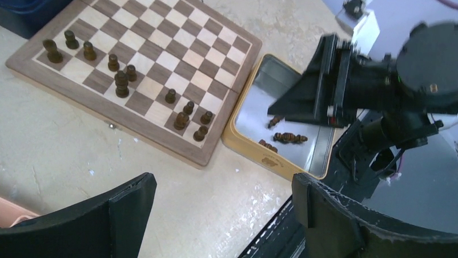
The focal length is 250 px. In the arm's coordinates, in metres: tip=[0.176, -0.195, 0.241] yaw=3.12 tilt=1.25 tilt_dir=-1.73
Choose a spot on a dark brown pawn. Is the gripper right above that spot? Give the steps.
Dark brown pawn: at (55, 56)
Going straight down, the gripper lands at: (172, 212)
Gap right in the picture ≈ -0.177 m
Gap up in the picture ≈ 0.185 m
Picture right, in the arm's axes = (cos(yaw), sin(yaw)) = (cos(3.12), sin(3.12)) = (-1.000, 0.022)
Picture up, in the arm's axes = (-sin(yaw), cos(yaw)) = (-0.022, -1.000)
Move = gap right × picture right + gap up × picture up = -0.177 × (-1.000, 0.022) + 0.185 × (-0.022, -1.000) = (0.173, -0.189) m
Target = tip + move = (0.176, -0.195) + (0.173, -0.189) = (0.349, -0.384) m
Distance to move = √(0.173² + (-0.189)²) = 0.256 m
Lined up (within 0.02 m)? 0.256 ≥ 0.02, so no
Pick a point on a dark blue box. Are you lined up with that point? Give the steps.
Dark blue box: at (23, 14)
Going straight down, the gripper lands at: (172, 212)
Gap right in the picture ≈ -0.216 m
Gap up in the picture ≈ 0.225 m
Picture right, in the arm's axes = (cos(yaw), sin(yaw)) = (cos(3.12), sin(3.12)) = (-1.000, 0.022)
Picture up, in the arm's axes = (-sin(yaw), cos(yaw)) = (-0.022, -1.000)
Move = gap right × picture right + gap up × picture up = -0.216 × (-1.000, 0.022) + 0.225 × (-0.022, -1.000) = (0.211, -0.230) m
Target = tip + move = (0.176, -0.195) + (0.211, -0.230) = (0.387, -0.425) m
Distance to move = √(0.211² + (-0.230)²) = 0.312 m
Lined up (within 0.02 m)? 0.312 ≥ 0.02, so no
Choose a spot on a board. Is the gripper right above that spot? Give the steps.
Board: at (191, 51)
Going straight down, the gripper lands at: (172, 212)
Gap right in the picture ≈ -0.001 m
Gap up in the picture ≈ 0.259 m
Picture right, in the arm's axes = (cos(yaw), sin(yaw)) = (cos(3.12), sin(3.12)) = (-1.000, 0.022)
Picture up, in the arm's axes = (-sin(yaw), cos(yaw)) = (-0.022, -1.000)
Move = gap right × picture right + gap up × picture up = -0.001 × (-1.000, 0.022) + 0.259 × (-0.022, -1.000) = (-0.005, -0.259) m
Target = tip + move = (0.176, -0.195) + (-0.005, -0.259) = (0.171, -0.454) m
Distance to move = √((-0.005)² + (-0.259)²) = 0.259 m
Lined up (within 0.02 m)? 0.259 ≥ 0.02, so no
